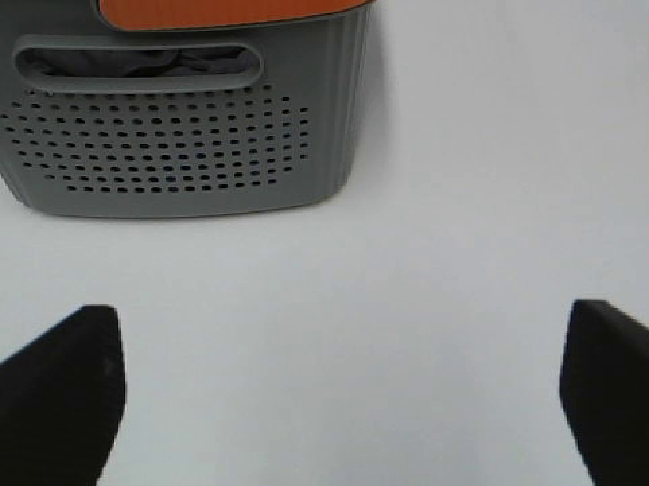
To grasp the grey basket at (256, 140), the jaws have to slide left.
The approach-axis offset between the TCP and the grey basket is 25.9 cm.
